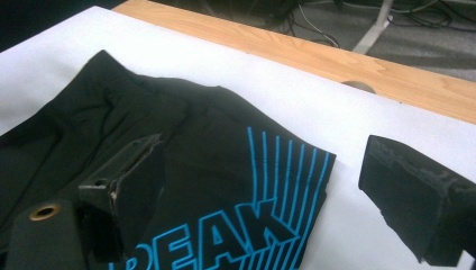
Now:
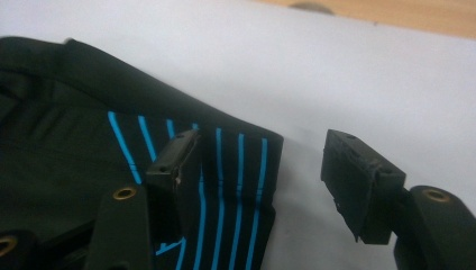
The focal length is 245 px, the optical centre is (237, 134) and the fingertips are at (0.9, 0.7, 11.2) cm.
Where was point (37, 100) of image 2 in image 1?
[204, 116]
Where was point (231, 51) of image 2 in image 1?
[305, 104]
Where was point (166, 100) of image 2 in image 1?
[268, 127]
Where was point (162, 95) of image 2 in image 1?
[267, 123]
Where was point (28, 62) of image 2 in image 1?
[194, 95]
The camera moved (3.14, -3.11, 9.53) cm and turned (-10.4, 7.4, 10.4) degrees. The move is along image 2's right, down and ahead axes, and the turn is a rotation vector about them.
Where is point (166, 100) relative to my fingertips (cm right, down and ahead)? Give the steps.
Match in image 1: (268, 127)
Lens distortion: small
Without the rotation = (268, 127) rotated by (10.4, -7.4, -10.4) degrees = (231, 79)
Disparity in x = 231 − 166 = 65 px
Pixels from centre = 231 − 237 = -6 px
Depth = (focal length × move right − pixels from centre × move ahead) / disparity = (245 × 3.14 − (-6) × 9.53) / 65 = (769.3 − (-57.18)) / 65 = 826.48 / 65 = 12.7 cm
Right of the camera = (x − centre x) × depth / focal length = (166 − 237) × 12.7 / 245 = -3.7 cm
Down from the camera = (y − centre y) × depth / focal length = (100 − 134) × 12.7 / 245 = -1.8 cm
Offset = (right, down, depth) − fingertips = (-3.7, -1.8, 12.7) − (0.9, 0.7, 11.2) = (-4.6, -2.5, 1.5) cm
Is that point where the fingertips would close? no
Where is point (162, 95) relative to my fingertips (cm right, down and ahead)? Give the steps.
Match in image 1: (267, 123)
Lens distortion: small
Without the rotation = (267, 123) rotated by (10.4, -7.4, -10.4) degrees = (229, 75)
Disparity in x = 229 − 162 = 67 px
Pixels from centre = 229 − 237 = -8 px
Depth = (focal length × move right − pixels from centre × move ahead) / disparity = (245 × 3.14 − (-8) × 9.53) / 67 = (769.3 − (-76.24)) / 67 = 845.54 / 67 = 12.6 cm
Right of the camera = (x − centre x) × depth / focal length = (162 − 237) × 12.6 / 245 = -3.9 cm
Down from the camera = (y − centre y) × depth / focal length = (95 − 134) × 12.6 / 245 = -2.0 cm
Offset = (right, down, depth) − fingertips = (-3.9, -2.0, 12.6) − (0.9, 0.7, 11.2) = (-4.8, -2.7, 1.4) cm
Is that point where the fingertips would close? no
